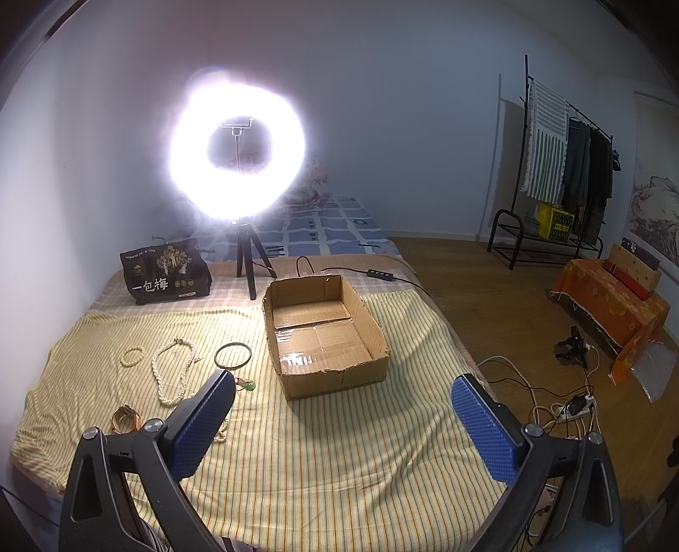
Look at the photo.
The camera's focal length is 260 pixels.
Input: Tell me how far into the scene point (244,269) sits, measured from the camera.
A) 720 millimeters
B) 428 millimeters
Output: A
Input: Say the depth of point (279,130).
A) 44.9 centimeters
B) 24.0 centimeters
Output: A
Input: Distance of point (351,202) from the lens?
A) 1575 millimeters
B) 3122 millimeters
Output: A
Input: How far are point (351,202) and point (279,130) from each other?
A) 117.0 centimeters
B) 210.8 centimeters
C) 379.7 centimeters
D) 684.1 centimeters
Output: A
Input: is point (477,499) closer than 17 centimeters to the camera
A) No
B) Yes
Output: A
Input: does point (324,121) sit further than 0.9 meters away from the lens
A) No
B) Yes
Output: B
